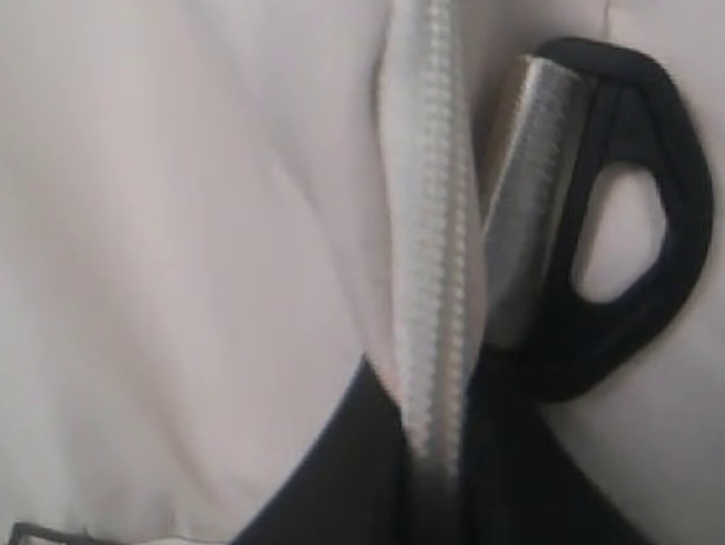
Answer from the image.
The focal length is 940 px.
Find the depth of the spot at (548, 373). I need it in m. 0.125 meters from the camera.
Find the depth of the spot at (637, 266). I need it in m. 0.126 meters from the camera.
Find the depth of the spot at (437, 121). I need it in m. 0.101 meters from the camera.
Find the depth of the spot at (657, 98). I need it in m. 0.122 meters from the camera.
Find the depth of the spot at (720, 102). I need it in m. 0.131 meters from the camera.
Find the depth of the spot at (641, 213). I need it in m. 0.126 meters from the camera.
